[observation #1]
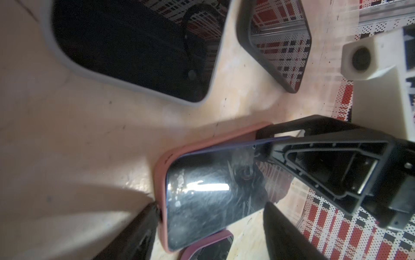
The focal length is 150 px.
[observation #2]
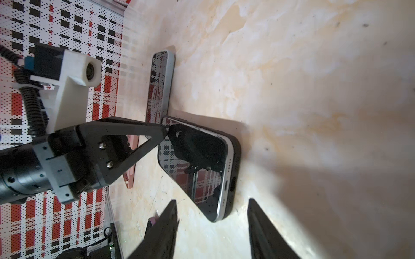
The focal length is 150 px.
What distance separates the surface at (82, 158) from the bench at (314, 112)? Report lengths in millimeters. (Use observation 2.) 206 mm
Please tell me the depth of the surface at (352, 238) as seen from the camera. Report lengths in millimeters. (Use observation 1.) 541 mm
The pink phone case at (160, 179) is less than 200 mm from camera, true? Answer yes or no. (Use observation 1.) Yes
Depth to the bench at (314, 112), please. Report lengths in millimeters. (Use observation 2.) 87 mm
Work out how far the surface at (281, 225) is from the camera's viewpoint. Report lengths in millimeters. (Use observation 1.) 73 mm
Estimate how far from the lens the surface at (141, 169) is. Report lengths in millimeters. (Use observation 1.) 85 mm
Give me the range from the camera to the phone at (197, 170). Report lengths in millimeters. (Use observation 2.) 144 mm
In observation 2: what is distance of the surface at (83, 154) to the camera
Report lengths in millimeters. 148 mm
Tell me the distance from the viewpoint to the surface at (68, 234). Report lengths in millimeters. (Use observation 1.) 68 mm
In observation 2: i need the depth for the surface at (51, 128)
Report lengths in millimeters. 142 mm
